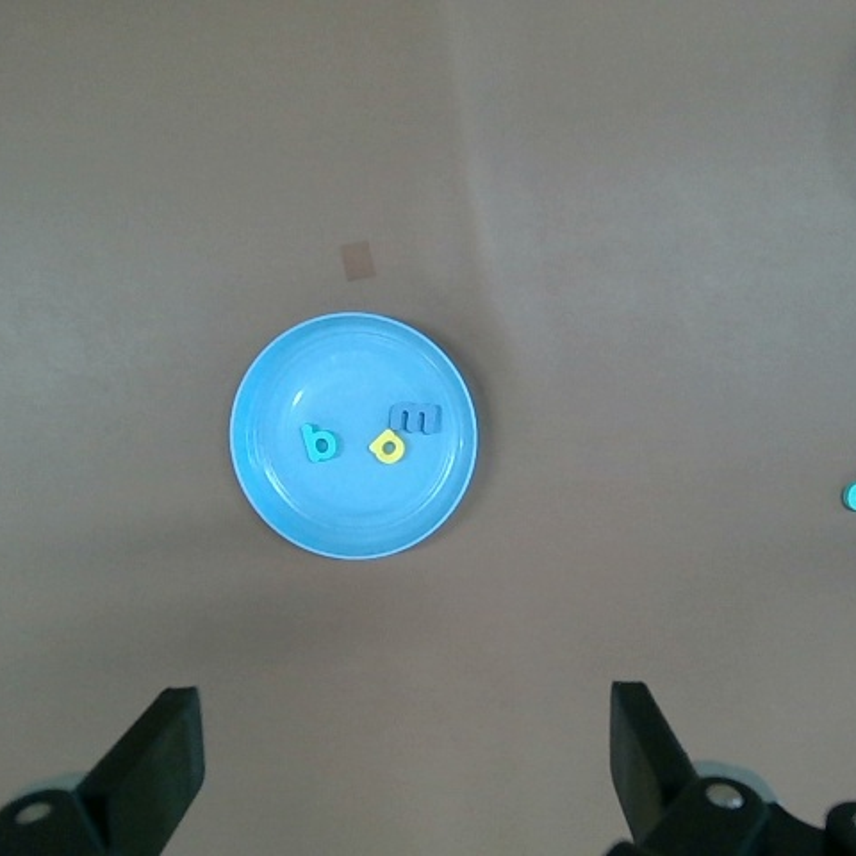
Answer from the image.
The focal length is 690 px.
Question: remaining TCP advance to the blue plate seen at 346,489?
Answer: 410 mm.

Question: Could you work out how far sideways the hand has to go to line up with the blue plate seen at 346,489?
Answer: Left: 79 mm.

